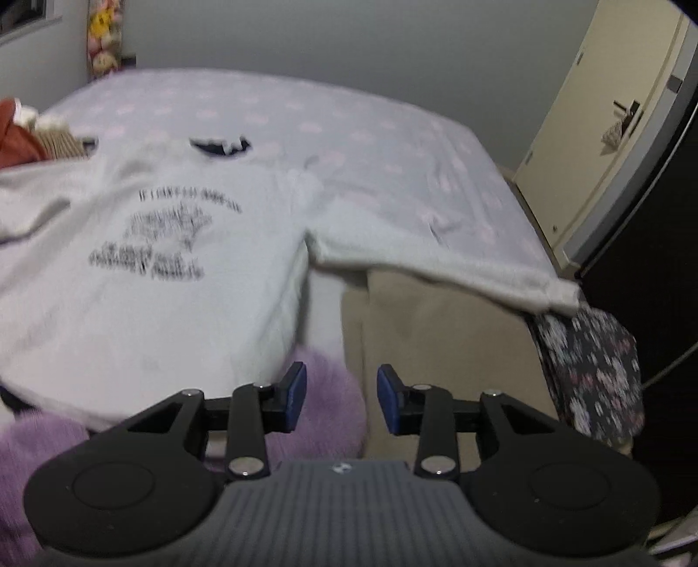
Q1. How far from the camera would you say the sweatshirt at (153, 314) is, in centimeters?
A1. 35 centimeters

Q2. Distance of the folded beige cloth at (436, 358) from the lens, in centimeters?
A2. 35 centimeters

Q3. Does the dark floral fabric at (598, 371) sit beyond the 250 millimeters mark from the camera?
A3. yes

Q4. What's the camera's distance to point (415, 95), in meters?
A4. 1.57 meters

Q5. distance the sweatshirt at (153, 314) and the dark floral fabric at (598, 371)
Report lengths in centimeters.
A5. 63 centimeters

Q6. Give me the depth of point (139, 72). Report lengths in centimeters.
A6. 93 centimeters

